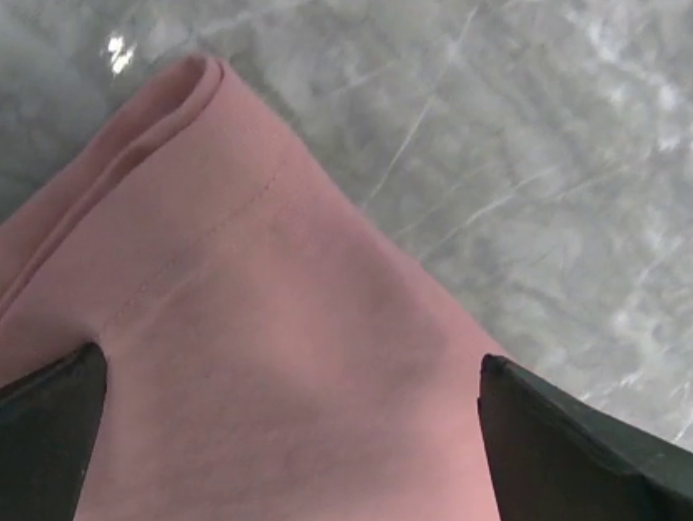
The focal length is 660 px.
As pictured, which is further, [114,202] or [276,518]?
[276,518]

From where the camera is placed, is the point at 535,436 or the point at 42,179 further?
the point at 42,179

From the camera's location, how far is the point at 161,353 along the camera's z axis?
15.1 centimetres

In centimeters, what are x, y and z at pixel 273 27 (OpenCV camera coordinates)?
(-1.6, -5.1, 14.5)

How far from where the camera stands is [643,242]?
0.701 ft

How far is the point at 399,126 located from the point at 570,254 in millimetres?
73

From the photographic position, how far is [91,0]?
129 mm

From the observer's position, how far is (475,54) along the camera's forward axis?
168 mm

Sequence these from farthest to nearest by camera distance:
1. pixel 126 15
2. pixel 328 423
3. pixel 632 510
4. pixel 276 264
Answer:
pixel 328 423 → pixel 276 264 → pixel 126 15 → pixel 632 510

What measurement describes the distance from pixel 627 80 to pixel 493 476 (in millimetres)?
121

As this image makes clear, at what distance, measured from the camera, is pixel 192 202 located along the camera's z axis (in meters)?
0.14

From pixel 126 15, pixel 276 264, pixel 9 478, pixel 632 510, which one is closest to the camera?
pixel 632 510

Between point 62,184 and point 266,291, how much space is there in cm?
5.1

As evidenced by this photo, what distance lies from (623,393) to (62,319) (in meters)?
0.19

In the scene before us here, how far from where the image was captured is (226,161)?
0.14 m

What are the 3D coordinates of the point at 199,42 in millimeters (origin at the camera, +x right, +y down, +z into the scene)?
(-31, -46, 139)

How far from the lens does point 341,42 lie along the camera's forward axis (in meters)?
0.15

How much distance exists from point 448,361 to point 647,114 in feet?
0.31

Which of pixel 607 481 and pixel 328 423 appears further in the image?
pixel 328 423

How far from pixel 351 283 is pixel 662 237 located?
0.373 ft

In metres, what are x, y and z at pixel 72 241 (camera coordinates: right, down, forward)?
(-0.058, -0.004, 0.135)

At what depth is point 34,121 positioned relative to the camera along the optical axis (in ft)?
0.43

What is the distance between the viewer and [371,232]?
0.549ft
